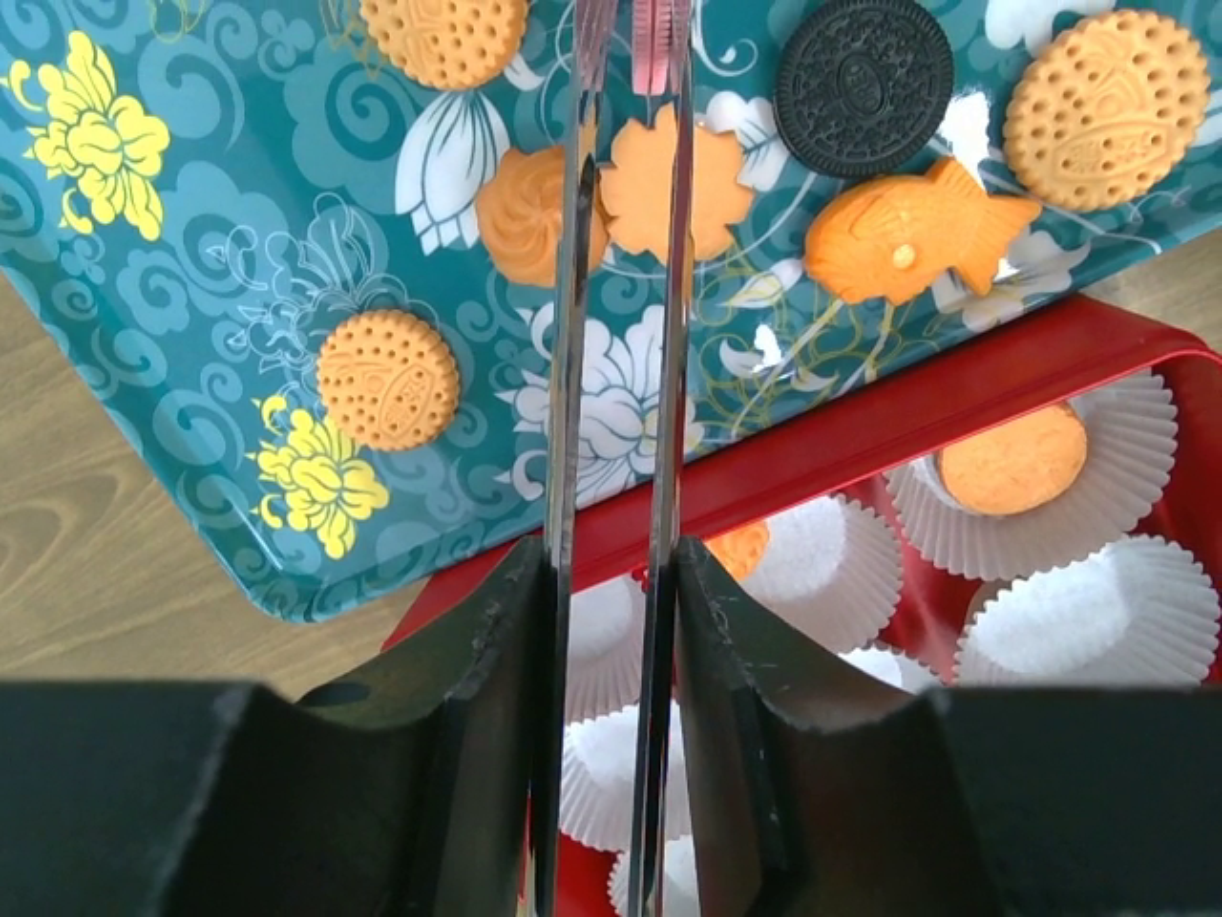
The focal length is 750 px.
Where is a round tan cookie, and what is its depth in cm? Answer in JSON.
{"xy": [1104, 113], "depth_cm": 19.2}
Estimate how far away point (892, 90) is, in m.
0.195
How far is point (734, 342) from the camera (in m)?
0.238
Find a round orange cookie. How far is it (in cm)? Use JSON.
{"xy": [1016, 467], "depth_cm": 23.2}
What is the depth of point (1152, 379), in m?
0.202
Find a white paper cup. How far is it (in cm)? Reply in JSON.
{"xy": [1127, 415], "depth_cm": 21.4}
